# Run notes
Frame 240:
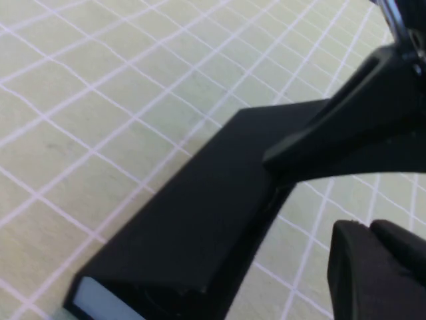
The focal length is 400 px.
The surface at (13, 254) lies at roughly 20 centimeters from the camera.
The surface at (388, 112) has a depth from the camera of 15 centimeters.
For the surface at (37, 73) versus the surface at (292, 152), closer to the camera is the surface at (292, 152).
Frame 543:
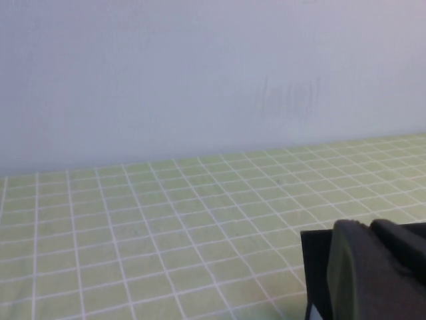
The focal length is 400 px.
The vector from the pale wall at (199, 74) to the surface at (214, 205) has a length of 24 centimeters.
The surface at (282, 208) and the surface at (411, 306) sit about 54 centimeters from each other.
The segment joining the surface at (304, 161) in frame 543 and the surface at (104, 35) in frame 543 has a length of 42 centimeters.
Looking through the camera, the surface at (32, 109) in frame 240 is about 26 centimeters away.
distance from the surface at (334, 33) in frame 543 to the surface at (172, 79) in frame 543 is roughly 32 centimeters
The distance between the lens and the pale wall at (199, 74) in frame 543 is 70 centimeters.
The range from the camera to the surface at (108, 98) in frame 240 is 30 centimeters.
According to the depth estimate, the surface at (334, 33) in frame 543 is 75 centimeters from the camera.
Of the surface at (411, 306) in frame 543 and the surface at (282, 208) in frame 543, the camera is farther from the surface at (282, 208) in frame 543.
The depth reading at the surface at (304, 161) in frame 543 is 77 centimeters.
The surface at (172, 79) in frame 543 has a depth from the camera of 68 centimeters.
